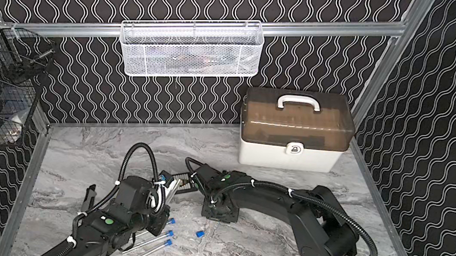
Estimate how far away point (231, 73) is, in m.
0.932
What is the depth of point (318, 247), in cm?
53.7
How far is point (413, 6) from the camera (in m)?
0.901
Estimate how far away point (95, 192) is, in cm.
104.3
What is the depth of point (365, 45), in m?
1.012
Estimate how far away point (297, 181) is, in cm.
107.7
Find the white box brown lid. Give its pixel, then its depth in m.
(280, 129), 0.938 m
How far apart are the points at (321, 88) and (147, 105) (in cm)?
63.1
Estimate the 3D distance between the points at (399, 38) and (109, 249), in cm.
101.2
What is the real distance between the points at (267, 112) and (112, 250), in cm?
60.9
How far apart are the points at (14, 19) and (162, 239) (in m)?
0.777
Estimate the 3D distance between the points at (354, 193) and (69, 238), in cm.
90.6
